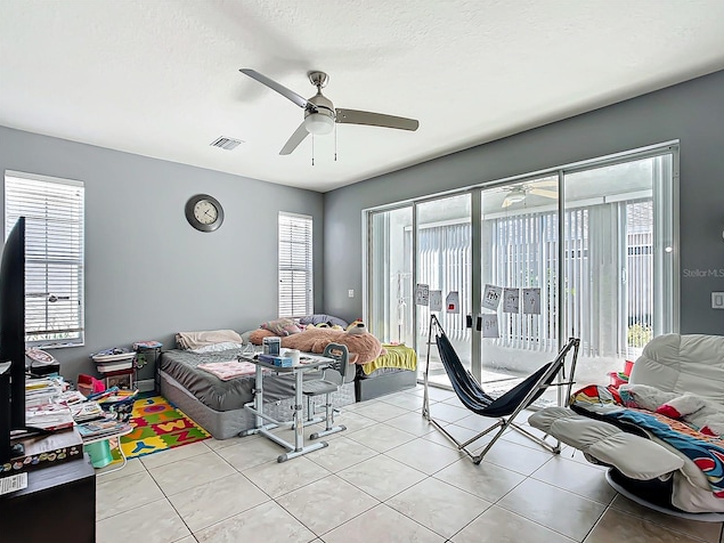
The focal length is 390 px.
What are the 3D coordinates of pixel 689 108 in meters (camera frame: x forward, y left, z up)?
(2.98, -2.52, 1.25)

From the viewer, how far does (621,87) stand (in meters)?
3.09

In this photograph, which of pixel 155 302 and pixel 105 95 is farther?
pixel 155 302

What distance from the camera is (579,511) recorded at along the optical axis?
2.21 metres

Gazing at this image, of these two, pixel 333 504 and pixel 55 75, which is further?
pixel 55 75

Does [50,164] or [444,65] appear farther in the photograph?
[50,164]

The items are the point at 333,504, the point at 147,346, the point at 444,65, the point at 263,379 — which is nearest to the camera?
the point at 333,504

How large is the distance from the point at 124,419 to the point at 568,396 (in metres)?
3.39

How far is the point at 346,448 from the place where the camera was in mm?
3058

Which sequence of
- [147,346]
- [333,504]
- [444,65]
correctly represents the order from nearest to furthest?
1. [333,504]
2. [444,65]
3. [147,346]

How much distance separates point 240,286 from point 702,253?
507 cm

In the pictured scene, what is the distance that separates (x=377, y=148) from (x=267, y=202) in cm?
217

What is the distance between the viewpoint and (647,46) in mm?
2556

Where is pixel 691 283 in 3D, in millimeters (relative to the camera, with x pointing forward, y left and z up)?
(2953, -2515, -91)

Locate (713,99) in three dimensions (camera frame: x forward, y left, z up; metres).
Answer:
(2.87, -2.61, 1.27)

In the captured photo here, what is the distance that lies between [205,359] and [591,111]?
4558mm

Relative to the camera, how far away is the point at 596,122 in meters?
3.48

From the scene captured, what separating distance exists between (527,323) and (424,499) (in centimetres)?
234

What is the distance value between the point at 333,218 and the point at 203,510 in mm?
4786

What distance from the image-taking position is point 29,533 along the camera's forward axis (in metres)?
1.22

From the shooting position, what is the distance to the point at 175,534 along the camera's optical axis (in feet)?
6.58

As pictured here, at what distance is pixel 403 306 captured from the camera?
5.45m

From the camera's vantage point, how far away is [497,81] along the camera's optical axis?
3006mm
